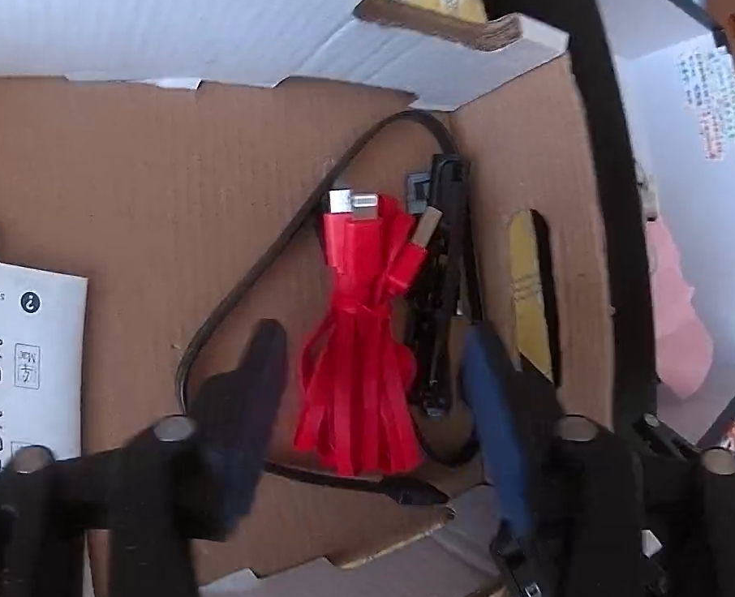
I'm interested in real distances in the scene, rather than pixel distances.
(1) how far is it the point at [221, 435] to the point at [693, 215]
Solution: Around 48.5cm.
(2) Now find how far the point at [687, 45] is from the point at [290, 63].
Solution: Close to 44.8cm.
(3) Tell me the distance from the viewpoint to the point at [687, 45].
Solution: 37.3cm or so.
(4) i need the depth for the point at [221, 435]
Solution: Roughly 7.6cm from the viewpoint.
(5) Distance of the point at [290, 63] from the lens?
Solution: I'd estimate 13.5cm.
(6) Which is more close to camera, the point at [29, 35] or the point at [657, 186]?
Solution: The point at [29, 35] is the nearer one.
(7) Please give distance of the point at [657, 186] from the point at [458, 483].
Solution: Roughly 39.8cm in a straight line.
